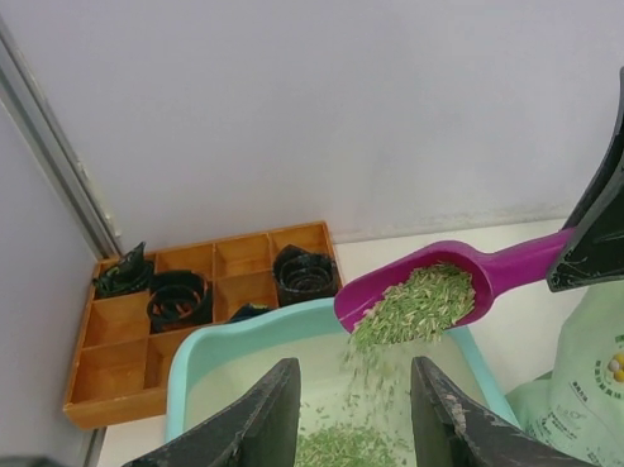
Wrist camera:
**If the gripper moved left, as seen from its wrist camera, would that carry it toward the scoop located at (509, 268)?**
no

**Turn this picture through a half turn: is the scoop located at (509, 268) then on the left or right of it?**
left

